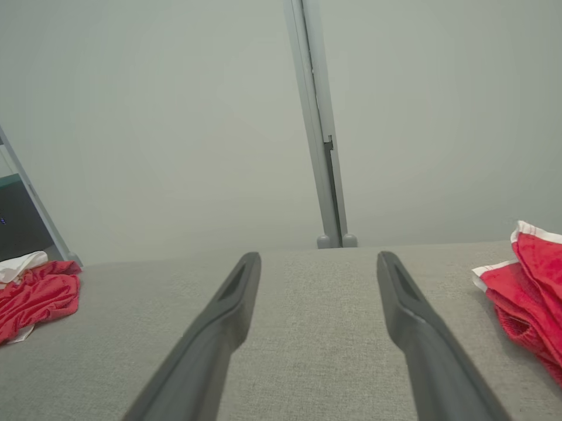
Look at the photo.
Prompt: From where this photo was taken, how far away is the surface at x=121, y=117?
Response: 835 millimetres

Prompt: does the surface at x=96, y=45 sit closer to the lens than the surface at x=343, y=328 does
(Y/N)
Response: N

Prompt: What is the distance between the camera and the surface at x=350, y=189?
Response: 714 millimetres

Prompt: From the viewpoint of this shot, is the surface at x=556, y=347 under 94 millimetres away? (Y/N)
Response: N

